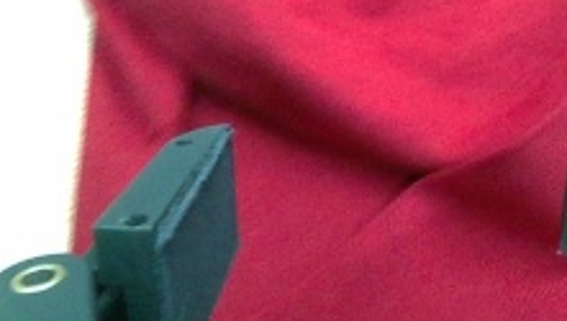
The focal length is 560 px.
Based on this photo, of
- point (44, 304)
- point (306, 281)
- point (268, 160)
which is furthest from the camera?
point (268, 160)

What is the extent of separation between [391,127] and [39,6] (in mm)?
139

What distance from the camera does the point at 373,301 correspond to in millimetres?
133

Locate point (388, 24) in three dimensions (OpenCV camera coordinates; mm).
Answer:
(38, -48, 193)

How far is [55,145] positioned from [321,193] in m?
0.084

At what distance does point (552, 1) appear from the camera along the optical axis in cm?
19.3

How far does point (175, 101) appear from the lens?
0.611ft

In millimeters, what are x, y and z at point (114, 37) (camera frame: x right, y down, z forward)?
(-58, -43, 200)

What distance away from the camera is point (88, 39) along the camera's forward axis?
0.670ft

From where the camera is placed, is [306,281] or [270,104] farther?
[270,104]

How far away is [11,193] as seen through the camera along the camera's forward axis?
17.3cm

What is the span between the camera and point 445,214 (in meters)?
0.150

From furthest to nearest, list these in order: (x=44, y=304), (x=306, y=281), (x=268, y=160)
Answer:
1. (x=268, y=160)
2. (x=306, y=281)
3. (x=44, y=304)

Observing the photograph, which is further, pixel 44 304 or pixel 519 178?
pixel 519 178

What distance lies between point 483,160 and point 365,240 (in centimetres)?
3.9

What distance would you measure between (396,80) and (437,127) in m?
0.022

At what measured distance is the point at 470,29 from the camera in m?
0.189

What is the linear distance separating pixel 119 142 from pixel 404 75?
0.304 feet

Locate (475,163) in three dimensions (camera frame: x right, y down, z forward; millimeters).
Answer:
(53, 1, 149)

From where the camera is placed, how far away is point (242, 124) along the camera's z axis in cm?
18.2

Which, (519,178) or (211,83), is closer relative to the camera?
(519,178)

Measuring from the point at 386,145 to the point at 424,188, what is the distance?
17mm

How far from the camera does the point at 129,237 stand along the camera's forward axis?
0.071m
